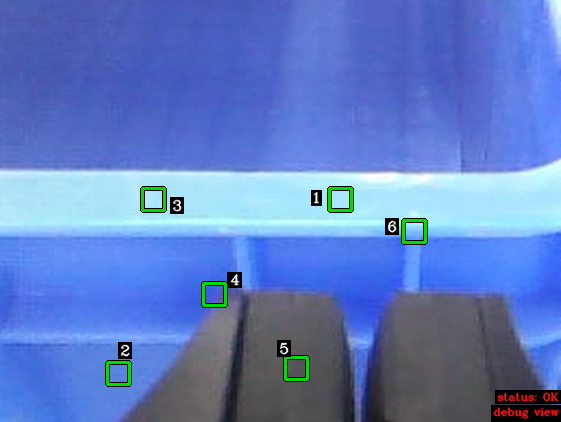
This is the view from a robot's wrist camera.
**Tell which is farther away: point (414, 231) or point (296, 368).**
Point (414, 231).

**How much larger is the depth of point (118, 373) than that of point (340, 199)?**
2.6 cm.

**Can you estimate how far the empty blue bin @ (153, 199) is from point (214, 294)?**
2.1 cm.

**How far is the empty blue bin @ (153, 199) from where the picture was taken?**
15.8 cm.

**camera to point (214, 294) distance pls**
17.1 cm.

